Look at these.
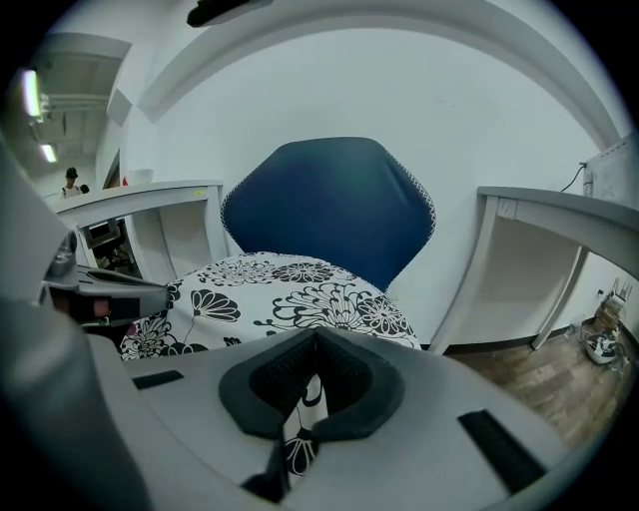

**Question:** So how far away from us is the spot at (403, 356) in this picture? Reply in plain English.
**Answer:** The estimated depth of the spot at (403, 356) from the camera is 6.0 centimetres.

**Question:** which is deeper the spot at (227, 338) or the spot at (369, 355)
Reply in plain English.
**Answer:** Between the spot at (227, 338) and the spot at (369, 355), the greater distance from the camera belongs to the spot at (227, 338).

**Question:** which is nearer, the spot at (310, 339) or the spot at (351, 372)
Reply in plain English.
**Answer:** Comparing how far the spot at (310, 339) and the spot at (351, 372) are from the camera, the nearer is the spot at (351, 372).

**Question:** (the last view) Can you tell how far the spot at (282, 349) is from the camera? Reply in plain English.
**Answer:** The camera's distance to the spot at (282, 349) comes out to 7.0 centimetres.

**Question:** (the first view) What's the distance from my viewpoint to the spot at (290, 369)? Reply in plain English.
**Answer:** The camera is separated from the spot at (290, 369) by 7.2 centimetres.

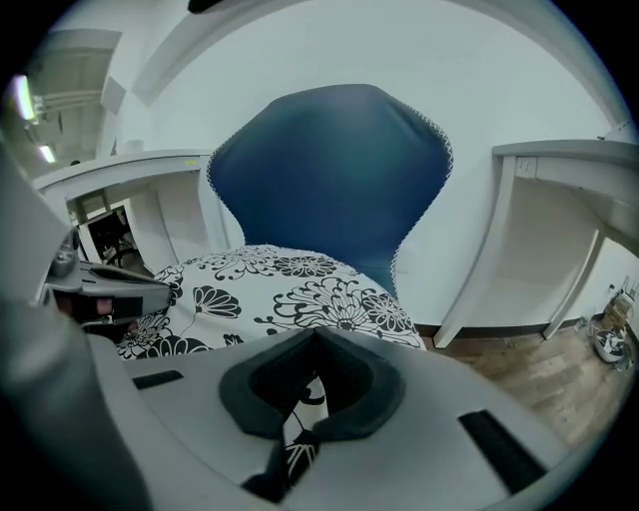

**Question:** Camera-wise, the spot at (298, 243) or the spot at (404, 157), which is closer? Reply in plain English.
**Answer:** Checking the spot at (298, 243) against the spot at (404, 157), the one with less depth is the spot at (404, 157).

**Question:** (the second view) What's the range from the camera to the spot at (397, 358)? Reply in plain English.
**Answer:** The camera sees the spot at (397, 358) at a depth of 6.0 centimetres.

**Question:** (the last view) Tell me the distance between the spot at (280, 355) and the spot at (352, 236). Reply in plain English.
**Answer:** The direct distance between the spot at (280, 355) and the spot at (352, 236) works out to 21.7 centimetres.

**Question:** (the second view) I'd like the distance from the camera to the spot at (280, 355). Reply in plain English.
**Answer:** The spot at (280, 355) has a depth from the camera of 6.9 centimetres.

